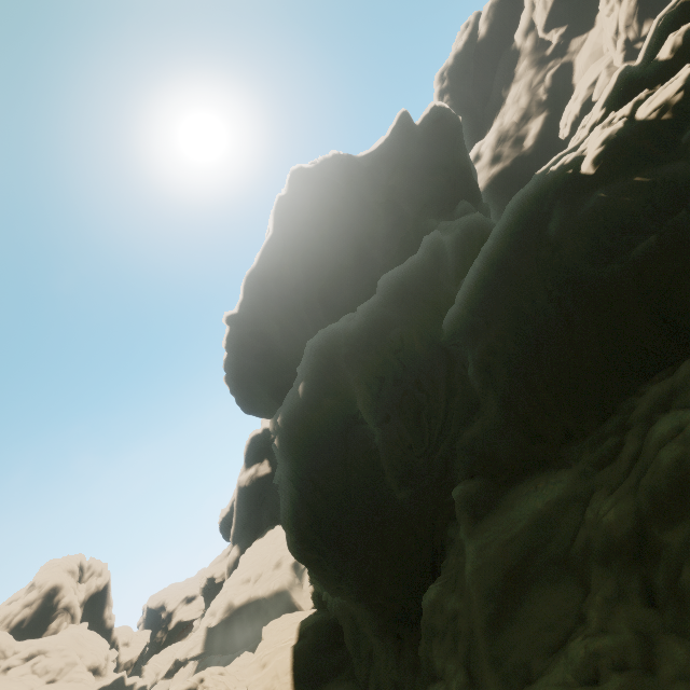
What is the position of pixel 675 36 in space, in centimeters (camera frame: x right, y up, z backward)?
(1336, 1249, -1395)

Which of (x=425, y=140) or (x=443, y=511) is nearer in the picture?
(x=443, y=511)

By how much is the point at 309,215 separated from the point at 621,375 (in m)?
34.3

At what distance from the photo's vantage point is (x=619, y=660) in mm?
8508

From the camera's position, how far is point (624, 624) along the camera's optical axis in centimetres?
903

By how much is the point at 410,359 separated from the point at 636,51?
62528 millimetres

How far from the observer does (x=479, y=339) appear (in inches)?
720

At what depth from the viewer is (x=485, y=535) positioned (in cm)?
1455

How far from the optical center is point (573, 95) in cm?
5966

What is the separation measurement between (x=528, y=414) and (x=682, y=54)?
52.9ft

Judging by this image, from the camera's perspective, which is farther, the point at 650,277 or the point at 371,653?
the point at 371,653

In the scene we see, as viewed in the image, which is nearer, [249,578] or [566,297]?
[566,297]

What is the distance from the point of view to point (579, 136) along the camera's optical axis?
18531 millimetres

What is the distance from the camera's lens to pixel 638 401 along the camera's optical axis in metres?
13.2

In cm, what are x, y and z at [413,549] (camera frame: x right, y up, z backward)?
(431, -1287, -2173)

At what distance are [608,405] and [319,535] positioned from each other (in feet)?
56.1

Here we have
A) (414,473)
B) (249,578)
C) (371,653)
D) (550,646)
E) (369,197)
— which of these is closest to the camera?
(550,646)

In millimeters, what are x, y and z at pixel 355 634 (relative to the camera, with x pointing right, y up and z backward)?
(811, -22917, -27312)

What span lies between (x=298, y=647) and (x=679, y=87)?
142ft

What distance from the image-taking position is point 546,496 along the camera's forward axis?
45.5 feet

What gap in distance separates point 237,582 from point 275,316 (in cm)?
6879

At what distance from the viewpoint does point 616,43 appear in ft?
165

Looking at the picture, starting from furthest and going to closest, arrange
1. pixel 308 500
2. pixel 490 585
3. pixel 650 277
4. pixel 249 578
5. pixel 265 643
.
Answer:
pixel 249 578, pixel 265 643, pixel 308 500, pixel 650 277, pixel 490 585
